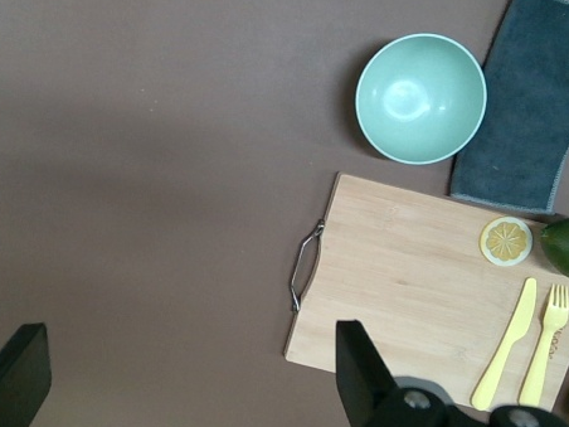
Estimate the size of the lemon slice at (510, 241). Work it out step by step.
Actual span ≈ 5.8 cm
Opposite edges: (480, 241), (531, 241)
Apparent span = 531 - 480 = 51 px
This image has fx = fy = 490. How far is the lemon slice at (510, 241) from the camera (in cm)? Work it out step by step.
Depth = focal length × actual span / apparent span = 490 × 5.8 / 51 = 55.7 cm
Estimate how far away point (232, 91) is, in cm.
55.1
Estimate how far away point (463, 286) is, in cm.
56.4
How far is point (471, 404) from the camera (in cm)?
58.2
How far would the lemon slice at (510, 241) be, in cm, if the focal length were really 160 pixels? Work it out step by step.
Depth = focal length × actual span / apparent span = 160 × 5.8 / 51 = 18.2 cm
